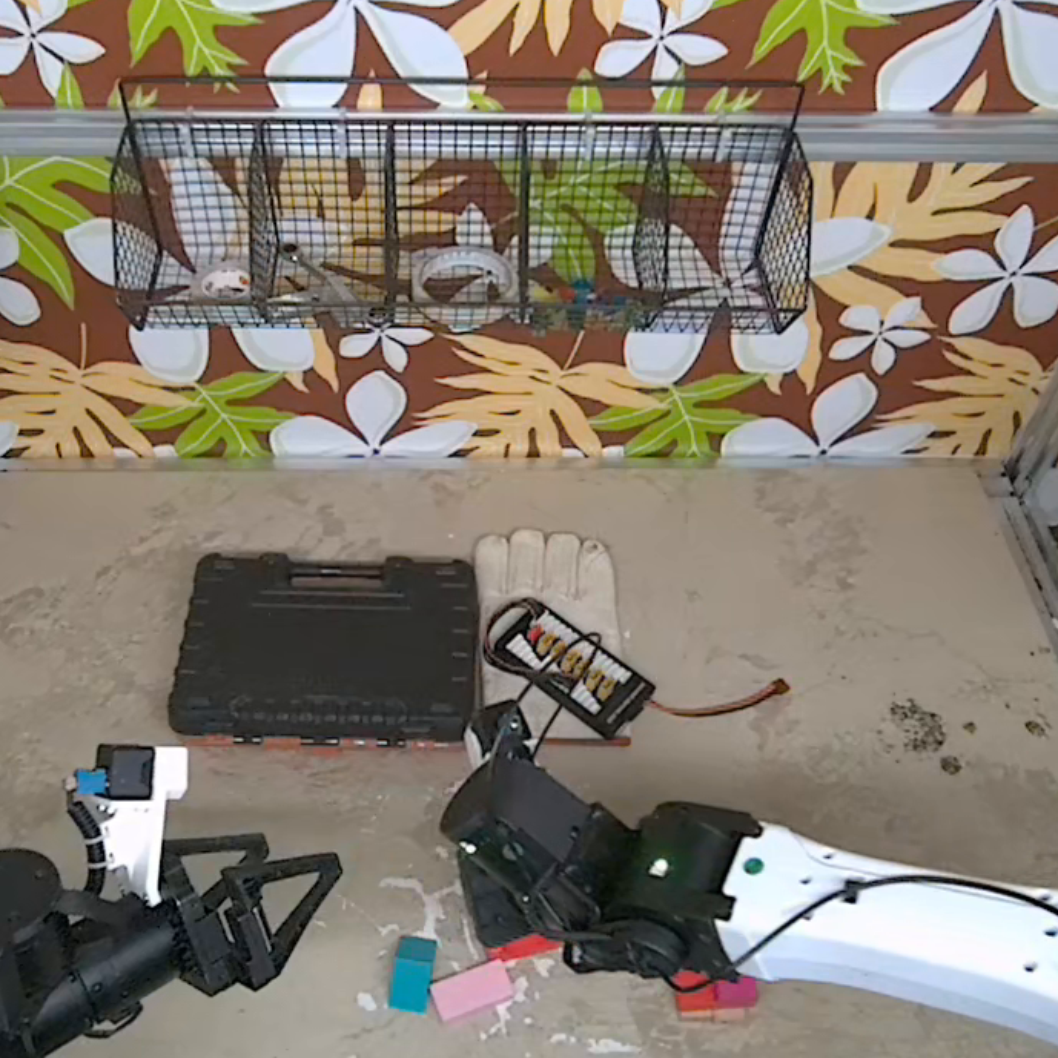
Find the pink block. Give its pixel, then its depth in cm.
(479, 988), 86.7 cm
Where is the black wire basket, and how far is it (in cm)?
(396, 201), 98.2 cm
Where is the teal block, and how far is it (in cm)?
(409, 989), 86.9 cm
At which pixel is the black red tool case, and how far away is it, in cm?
(267, 651), 101.2 cm
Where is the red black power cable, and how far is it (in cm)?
(780, 687), 104.6 cm
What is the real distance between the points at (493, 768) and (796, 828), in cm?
44.1
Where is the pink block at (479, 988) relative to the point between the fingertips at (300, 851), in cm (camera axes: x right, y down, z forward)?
12.1, 14.1, 14.9
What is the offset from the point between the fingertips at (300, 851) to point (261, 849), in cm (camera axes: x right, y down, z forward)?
-3.0, 0.8, 3.7
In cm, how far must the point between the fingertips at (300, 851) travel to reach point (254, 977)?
10.7
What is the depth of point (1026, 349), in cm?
115.1
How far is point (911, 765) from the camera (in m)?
1.00
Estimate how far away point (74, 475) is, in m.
1.26
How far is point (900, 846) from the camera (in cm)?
94.9
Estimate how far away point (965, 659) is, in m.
1.07
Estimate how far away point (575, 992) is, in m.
0.88
